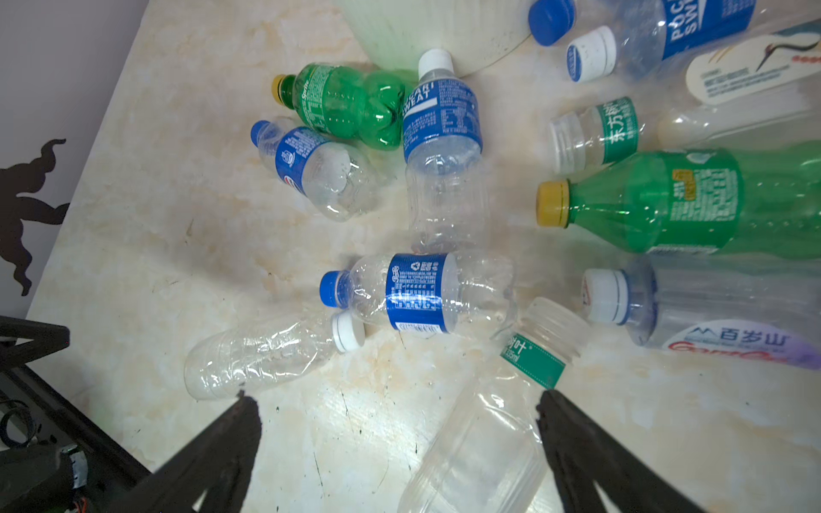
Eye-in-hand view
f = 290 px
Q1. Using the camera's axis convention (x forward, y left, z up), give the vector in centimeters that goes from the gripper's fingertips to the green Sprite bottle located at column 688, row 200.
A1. 6.2, -15.9, 7.3

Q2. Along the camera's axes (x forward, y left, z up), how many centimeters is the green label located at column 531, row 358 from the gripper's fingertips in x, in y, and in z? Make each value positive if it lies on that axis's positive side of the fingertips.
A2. 8.9, -8.6, -1.8

